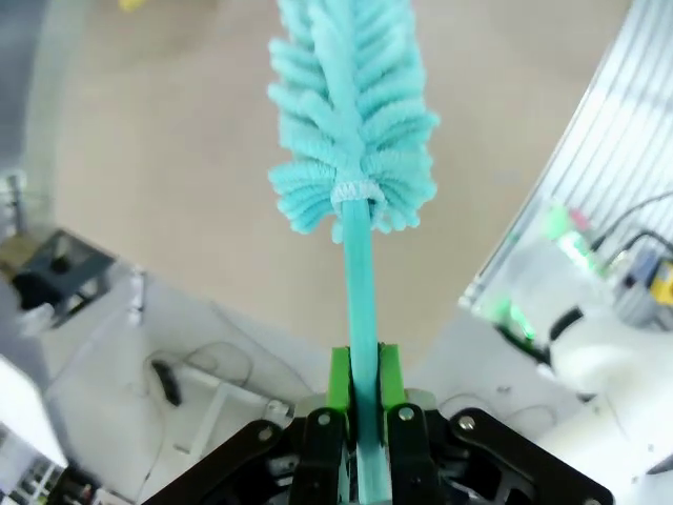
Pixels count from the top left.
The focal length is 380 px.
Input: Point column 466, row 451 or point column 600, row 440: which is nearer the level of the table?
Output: Point column 600, row 440 is lower.
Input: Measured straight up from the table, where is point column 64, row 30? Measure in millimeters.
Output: Its height is 0 millimetres.
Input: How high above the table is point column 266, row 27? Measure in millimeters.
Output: It's 0 millimetres up.
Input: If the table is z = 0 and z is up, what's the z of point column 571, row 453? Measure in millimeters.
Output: Its height is 222 millimetres.
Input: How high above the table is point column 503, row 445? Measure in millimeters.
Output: It's 349 millimetres up.
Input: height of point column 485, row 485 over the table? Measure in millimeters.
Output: Its height is 354 millimetres.
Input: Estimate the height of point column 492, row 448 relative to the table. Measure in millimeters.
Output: Its height is 350 millimetres.
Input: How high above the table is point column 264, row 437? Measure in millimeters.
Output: It's 347 millimetres up.
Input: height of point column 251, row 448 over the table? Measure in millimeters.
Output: It's 351 millimetres up.
